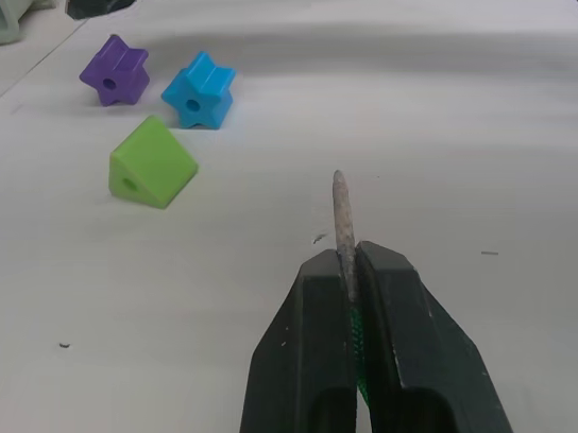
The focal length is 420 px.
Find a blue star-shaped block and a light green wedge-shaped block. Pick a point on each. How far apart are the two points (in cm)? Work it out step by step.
Blue star-shaped block: at (197, 89), depth ≈ 21.2 cm
Light green wedge-shaped block: at (150, 161), depth ≈ 18.5 cm
Offset across the image ≈ 4.3 cm
Depth offset = 21.2 − 18.5 = 2.7 cm
Distance = √(offset across the image² + depth offset²) = √(4.3² + 2.7²) = 5.1 cm
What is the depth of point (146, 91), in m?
0.264
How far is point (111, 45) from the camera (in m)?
0.244
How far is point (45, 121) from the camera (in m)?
0.256
